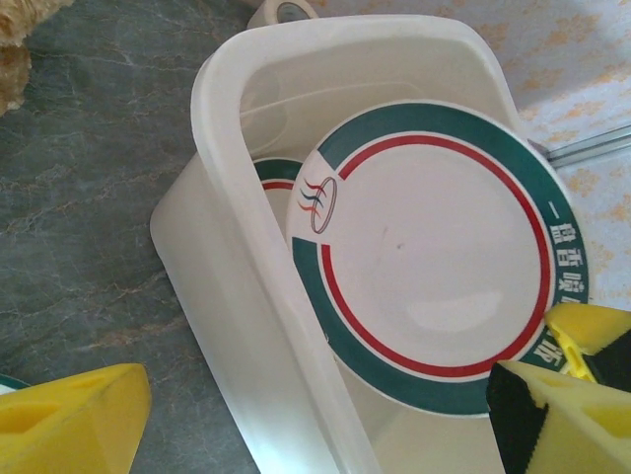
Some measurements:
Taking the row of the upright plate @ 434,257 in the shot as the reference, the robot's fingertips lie below it.
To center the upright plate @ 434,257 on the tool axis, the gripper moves 6.7 centimeters to the right and 3.4 centimeters down.
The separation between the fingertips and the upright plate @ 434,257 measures 14.7 centimeters.
